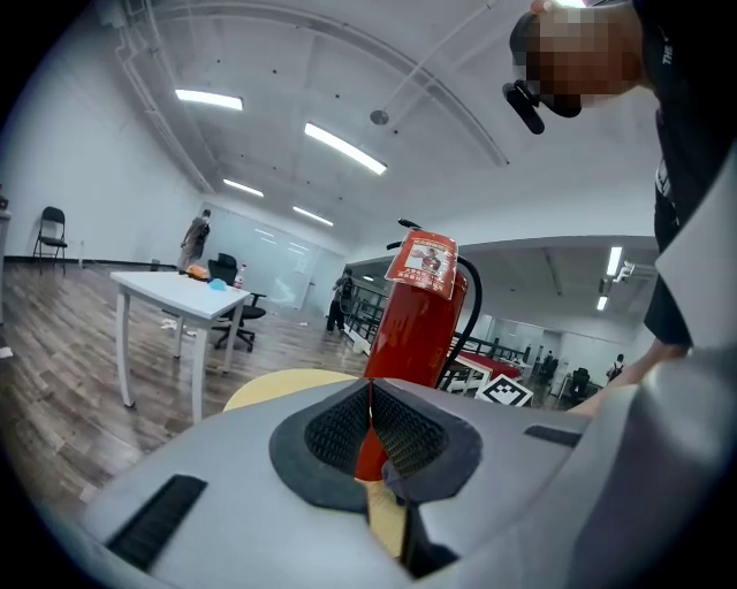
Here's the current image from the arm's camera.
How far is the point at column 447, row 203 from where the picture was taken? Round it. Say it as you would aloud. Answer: Two hundred sixty-five centimetres
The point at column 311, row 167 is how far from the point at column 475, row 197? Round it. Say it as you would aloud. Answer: Three hundred seventy-eight centimetres
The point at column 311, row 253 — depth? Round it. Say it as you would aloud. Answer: Five hundred sixty-six centimetres
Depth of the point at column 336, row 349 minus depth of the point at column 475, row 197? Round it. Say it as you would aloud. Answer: One hundred centimetres
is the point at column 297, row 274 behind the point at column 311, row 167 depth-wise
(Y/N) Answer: Y
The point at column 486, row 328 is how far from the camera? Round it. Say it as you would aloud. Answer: Six hundred sixty-two centimetres
